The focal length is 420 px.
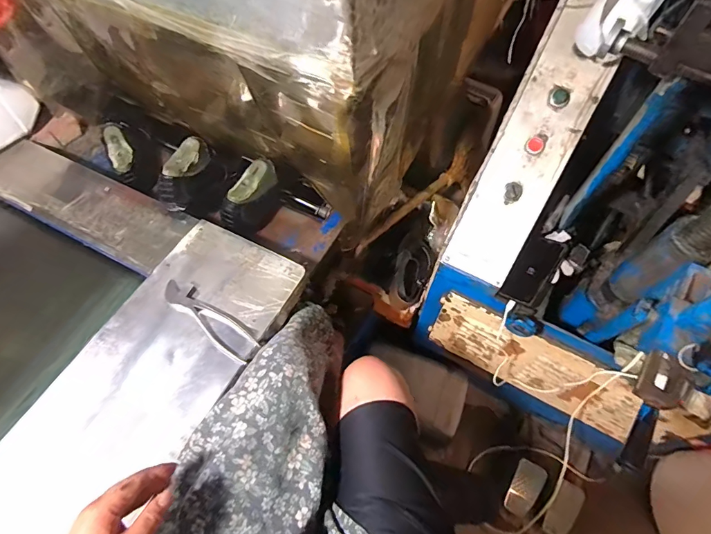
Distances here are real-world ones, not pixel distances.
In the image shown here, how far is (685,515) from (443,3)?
4.357ft

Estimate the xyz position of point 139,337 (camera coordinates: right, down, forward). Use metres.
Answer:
(-0.319, 0.104, 0.624)

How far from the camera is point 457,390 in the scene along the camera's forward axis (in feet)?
4.020

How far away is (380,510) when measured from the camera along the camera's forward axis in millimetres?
543

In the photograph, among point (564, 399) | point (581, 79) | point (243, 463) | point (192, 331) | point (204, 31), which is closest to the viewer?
point (243, 463)

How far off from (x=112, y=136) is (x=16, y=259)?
0.935 feet

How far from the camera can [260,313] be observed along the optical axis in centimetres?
66.0

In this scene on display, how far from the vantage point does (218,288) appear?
68.6 centimetres

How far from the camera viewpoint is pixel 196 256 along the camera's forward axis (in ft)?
2.328

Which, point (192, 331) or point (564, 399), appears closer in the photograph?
point (192, 331)

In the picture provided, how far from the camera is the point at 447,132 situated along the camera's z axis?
4.346 feet

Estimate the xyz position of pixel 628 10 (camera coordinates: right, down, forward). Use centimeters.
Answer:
(40.9, -38.4, 63.3)

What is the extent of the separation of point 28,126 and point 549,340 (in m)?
1.160

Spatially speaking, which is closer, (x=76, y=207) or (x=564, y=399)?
(x=76, y=207)

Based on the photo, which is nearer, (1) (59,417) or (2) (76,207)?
(1) (59,417)

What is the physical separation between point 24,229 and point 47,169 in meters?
0.203

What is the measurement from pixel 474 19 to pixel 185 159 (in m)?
0.679

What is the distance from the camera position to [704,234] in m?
0.590

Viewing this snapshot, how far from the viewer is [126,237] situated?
2.421ft

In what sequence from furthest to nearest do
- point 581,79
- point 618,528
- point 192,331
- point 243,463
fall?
1. point 618,528
2. point 581,79
3. point 192,331
4. point 243,463

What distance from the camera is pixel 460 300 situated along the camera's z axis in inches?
36.53

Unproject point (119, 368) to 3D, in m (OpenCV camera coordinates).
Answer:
(-0.337, 0.144, 0.603)

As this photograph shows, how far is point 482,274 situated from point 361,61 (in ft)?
1.608
